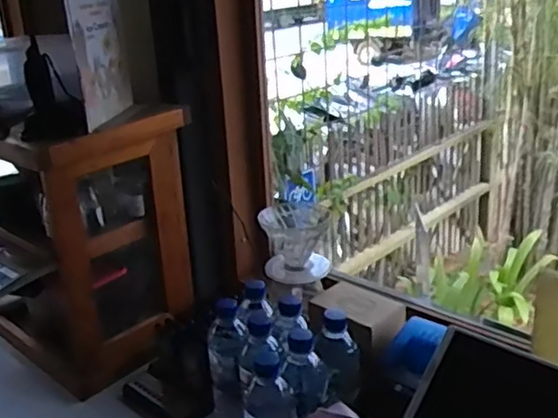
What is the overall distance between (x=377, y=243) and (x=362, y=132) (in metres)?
0.578

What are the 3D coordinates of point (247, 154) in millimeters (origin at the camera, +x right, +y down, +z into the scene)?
(-65, -112, 1189)

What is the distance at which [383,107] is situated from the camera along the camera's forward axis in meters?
2.664

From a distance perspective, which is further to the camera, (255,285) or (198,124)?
(198,124)

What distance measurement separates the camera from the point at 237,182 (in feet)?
3.956

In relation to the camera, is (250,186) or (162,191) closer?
(162,191)

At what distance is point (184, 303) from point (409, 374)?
504 mm

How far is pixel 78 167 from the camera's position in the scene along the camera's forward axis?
2.932ft

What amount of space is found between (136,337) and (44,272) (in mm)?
208

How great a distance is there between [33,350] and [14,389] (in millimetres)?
78

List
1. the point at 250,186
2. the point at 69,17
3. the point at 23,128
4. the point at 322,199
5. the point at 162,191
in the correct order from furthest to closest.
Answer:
the point at 322,199 → the point at 250,186 → the point at 162,191 → the point at 23,128 → the point at 69,17

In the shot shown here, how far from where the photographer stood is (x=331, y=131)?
2.555m

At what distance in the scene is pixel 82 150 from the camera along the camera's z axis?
34.75 inches

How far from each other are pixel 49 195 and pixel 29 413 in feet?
1.395

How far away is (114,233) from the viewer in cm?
100.7

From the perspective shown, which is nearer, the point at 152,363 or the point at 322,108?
the point at 152,363

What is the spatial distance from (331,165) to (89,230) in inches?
67.96

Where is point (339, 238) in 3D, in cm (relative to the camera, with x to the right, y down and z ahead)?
(26.5, 12.9, 272.0)

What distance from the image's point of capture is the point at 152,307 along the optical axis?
1097 mm

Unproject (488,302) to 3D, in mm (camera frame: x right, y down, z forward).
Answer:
(907, 407, 2737)

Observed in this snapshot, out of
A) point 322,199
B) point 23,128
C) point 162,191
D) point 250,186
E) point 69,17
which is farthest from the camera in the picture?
point 322,199

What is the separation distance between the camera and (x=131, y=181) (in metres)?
1.088

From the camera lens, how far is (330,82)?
2756 mm
